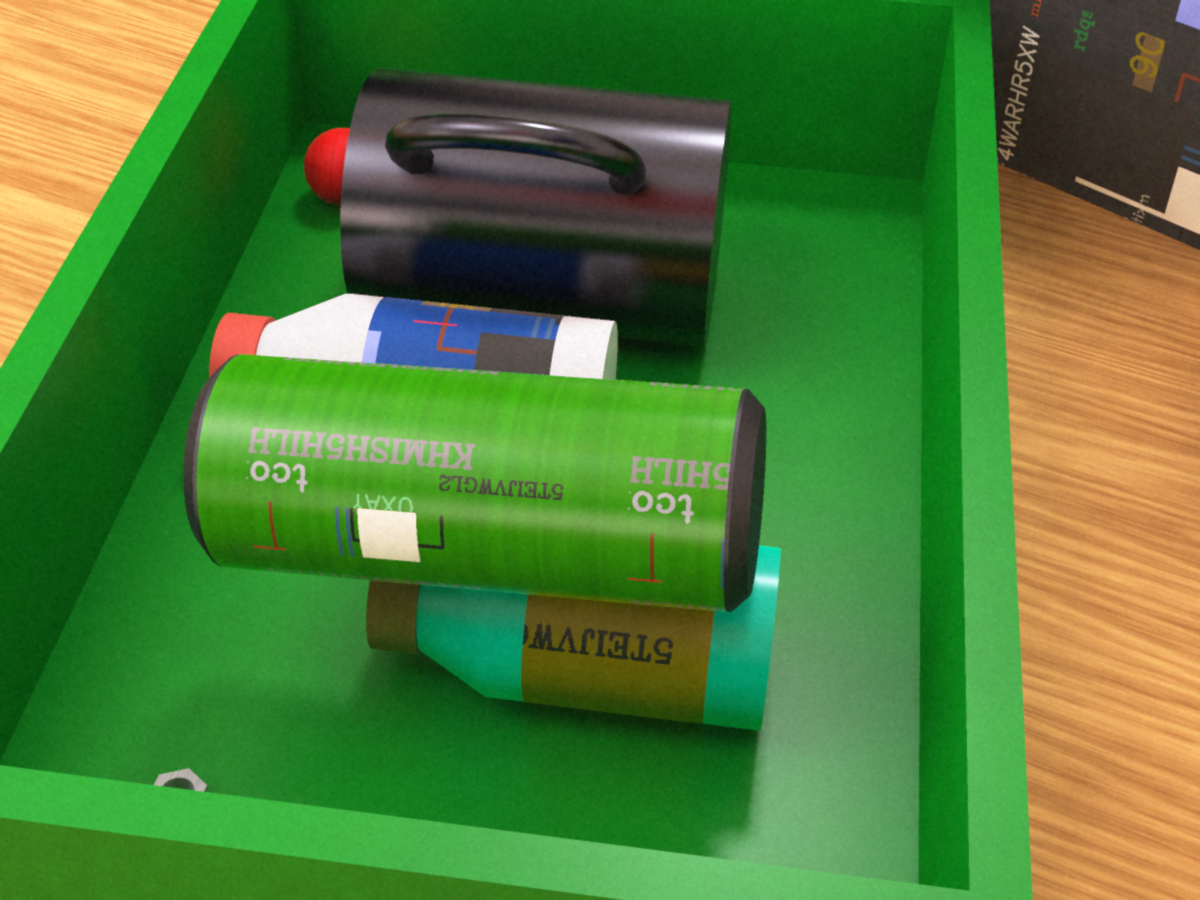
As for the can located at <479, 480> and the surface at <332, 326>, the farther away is the surface at <332, 326>.
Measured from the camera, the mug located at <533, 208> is 530 mm away.
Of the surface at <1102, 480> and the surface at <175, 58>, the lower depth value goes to the surface at <1102, 480>.
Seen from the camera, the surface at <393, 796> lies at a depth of 448 mm.
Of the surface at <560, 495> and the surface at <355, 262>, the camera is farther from the surface at <355, 262>.
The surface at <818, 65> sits 628 mm from the camera.
